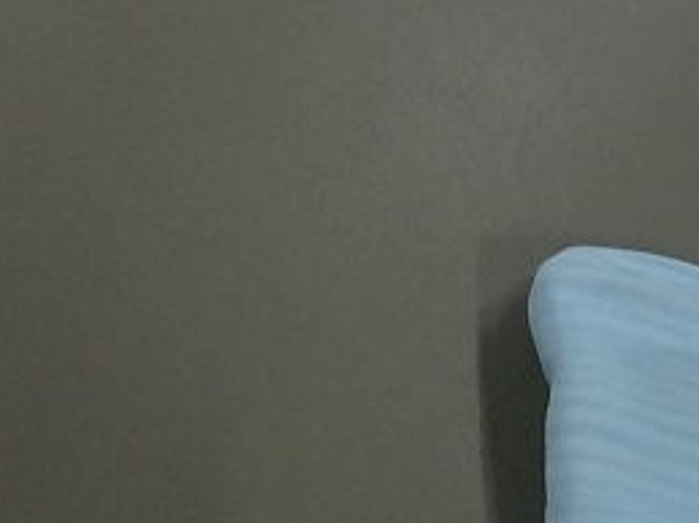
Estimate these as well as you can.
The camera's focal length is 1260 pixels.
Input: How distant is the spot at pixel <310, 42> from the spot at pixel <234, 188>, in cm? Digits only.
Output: 4.6
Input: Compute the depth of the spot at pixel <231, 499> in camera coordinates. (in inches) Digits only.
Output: 9.9
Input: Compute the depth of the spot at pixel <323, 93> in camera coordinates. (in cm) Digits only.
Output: 29.9
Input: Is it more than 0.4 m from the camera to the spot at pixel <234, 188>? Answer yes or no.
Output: no
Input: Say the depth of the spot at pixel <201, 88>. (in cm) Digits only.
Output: 28.8
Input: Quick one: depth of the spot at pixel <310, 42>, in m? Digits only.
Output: 0.303
